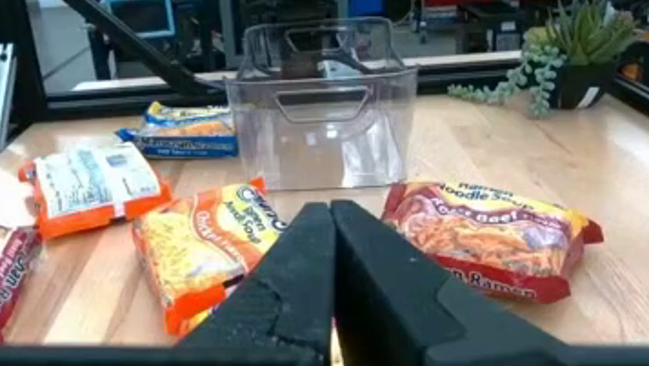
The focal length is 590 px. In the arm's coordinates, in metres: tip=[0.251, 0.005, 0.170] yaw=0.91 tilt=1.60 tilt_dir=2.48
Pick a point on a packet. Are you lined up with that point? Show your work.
Packet: at (506, 239)
Going straight down, the gripper lands: below the picture
Offset right in the picture ≈ 0.121 m
Offset up in the picture ≈ 0.219 m
Picture right, in the arm's axes = (cos(yaw), sin(yaw)) = (cos(0.91), sin(0.91)) = (0.614, 0.790)
Picture up, in the arm's axes = (-sin(yaw), cos(yaw)) = (-0.790, 0.614)
Move = offset right × picture right + offset up × picture up = 0.121 × (0.614, 0.790) + 0.219 × (-0.790, 0.614) = (-0.099, 0.230) m
Goal = tip + move = (0.251, 0.005) + (-0.099, 0.230) = (0.152, 0.235) m
Length of the move = √((-0.099)² + 0.230²) = 0.250 m
Lined up (within 0.02 m)? 0.250 ≥ 0.02, so no
